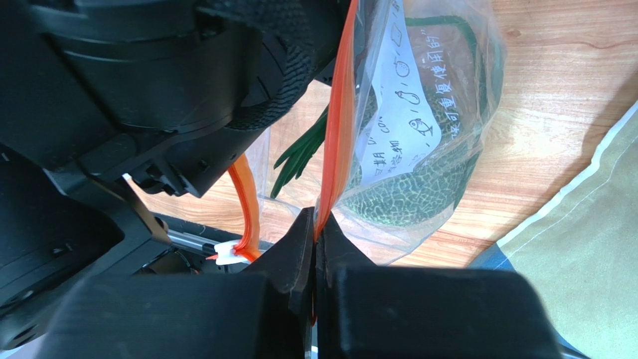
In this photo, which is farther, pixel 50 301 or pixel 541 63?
pixel 541 63

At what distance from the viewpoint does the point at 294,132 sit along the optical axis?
15.37 inches

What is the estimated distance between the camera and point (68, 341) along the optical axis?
0.030 metres

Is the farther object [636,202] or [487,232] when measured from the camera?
[487,232]

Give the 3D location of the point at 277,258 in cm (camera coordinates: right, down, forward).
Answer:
(-1.0, 2.2, 8.9)

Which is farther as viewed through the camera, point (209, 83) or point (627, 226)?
point (627, 226)

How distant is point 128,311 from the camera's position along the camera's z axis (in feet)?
0.105

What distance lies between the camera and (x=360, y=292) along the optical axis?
3.3cm

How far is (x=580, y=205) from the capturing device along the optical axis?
24.9 centimetres

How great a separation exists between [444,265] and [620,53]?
0.238 metres

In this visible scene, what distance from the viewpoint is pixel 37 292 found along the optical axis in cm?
9.6

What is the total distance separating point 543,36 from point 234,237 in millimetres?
441

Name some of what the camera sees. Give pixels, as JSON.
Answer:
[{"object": "white slider", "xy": [228, 253]}, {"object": "grey-green leafy ball", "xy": [420, 183]}]

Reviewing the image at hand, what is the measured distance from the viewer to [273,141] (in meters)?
0.407

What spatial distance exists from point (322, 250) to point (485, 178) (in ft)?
0.881

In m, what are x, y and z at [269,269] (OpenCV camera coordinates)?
(-0.011, 0.023, 0.081)

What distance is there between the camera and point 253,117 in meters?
0.132

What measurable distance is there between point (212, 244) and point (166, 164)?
42.9 centimetres
